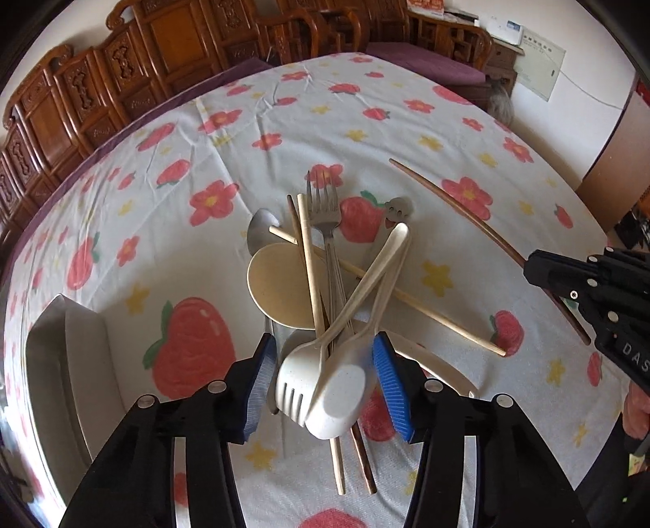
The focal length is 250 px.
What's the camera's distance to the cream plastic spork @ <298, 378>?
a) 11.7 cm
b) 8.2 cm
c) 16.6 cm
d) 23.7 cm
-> a) 11.7 cm
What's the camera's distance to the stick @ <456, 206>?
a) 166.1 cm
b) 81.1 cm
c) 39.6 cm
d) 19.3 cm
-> d) 19.3 cm
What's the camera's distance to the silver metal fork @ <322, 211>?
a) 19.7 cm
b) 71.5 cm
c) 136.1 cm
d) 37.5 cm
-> a) 19.7 cm
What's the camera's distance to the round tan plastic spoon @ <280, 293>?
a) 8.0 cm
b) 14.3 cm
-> b) 14.3 cm
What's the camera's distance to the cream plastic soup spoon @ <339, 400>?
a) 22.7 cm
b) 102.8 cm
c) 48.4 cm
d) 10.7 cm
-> d) 10.7 cm
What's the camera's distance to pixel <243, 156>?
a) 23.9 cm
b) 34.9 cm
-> a) 23.9 cm
